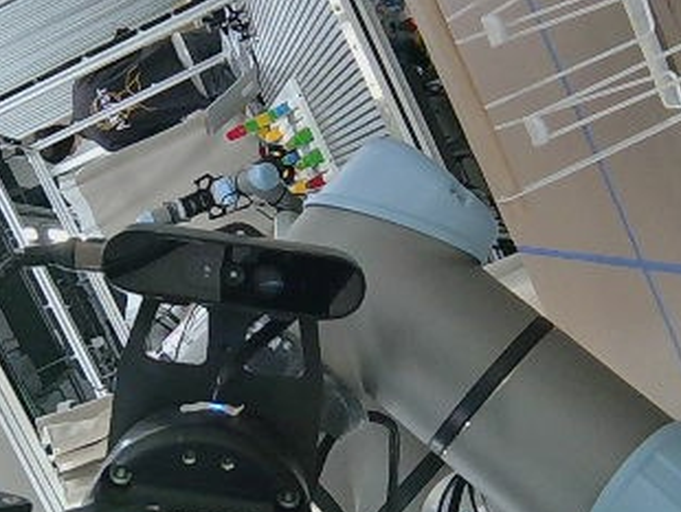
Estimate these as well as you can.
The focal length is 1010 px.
1. Roughly how far is the point at (x=418, y=491) from the point at (x=240, y=398) in the actual scene? Measure in centimetres. Number only.
29.3
2. What distance separates the point at (x=418, y=491) from the camera? Measure in centimetres. Number only.
60.4
3. Tell which is farther away: the point at (x=651, y=203) or the point at (x=194, y=442).
point at (x=651, y=203)
